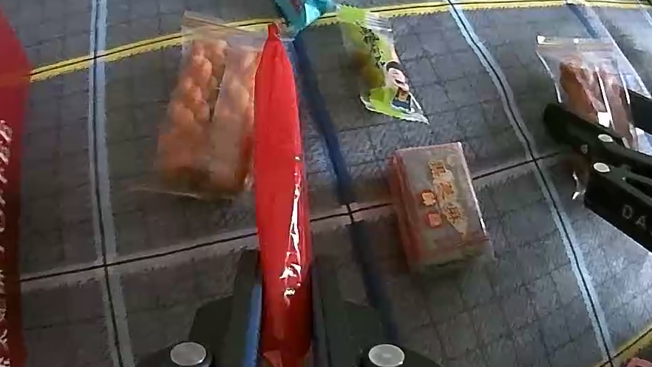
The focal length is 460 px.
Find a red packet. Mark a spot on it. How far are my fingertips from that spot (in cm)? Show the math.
Where the fingertips would meet: pixel (288, 269), depth ~ 13.1 cm
Red packet: pixel (281, 180), depth ~ 11.9 cm
Forward = object depth - fingertip depth = 11.9 - 13.1 = -1.2 cm
Right of the fingertips ~ -0.2 cm
Down from the fingertips ~ -2.7 cm
Distance = sqrt(forward**2 + right**2 + down**2) = sqrt((-1.2)**2 + (-0.2)**2 + (-2.7)**2) = 3.0 cm
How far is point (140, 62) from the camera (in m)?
0.218
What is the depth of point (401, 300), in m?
0.171
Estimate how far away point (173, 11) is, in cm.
23.6
